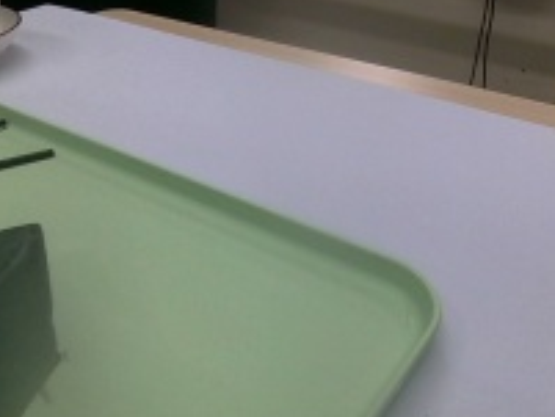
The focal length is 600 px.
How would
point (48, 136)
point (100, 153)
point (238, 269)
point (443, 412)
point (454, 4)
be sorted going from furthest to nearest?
1. point (454, 4)
2. point (48, 136)
3. point (100, 153)
4. point (238, 269)
5. point (443, 412)

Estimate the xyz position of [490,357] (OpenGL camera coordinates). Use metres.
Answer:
(0.085, -0.059, -0.237)

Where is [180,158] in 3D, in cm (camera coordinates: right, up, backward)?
(-6.0, 3.1, -37.7)

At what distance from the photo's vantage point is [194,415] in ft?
0.688

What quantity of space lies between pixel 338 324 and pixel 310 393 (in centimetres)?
3.8

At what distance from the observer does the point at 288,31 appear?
5.831ft

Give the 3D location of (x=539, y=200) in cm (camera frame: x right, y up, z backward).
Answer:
(15.0, 0.5, -34.0)

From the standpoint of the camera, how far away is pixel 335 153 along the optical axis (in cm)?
38.4

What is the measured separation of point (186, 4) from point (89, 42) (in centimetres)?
86.7

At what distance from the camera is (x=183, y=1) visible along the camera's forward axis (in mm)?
1363

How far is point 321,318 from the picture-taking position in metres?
0.251

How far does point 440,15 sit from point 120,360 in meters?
1.459

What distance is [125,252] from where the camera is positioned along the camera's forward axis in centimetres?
28.8

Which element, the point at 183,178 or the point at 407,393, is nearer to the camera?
the point at 407,393

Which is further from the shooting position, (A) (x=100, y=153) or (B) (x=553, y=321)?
(A) (x=100, y=153)

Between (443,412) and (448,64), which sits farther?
(448,64)

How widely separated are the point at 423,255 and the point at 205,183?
0.120m

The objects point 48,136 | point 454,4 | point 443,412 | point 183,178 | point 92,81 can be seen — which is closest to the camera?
point 443,412

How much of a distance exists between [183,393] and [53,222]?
13.6 cm

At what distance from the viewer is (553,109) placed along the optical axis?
55.9 centimetres

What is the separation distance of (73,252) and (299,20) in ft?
5.123

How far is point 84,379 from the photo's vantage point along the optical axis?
0.222 m

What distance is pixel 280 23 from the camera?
1.781m
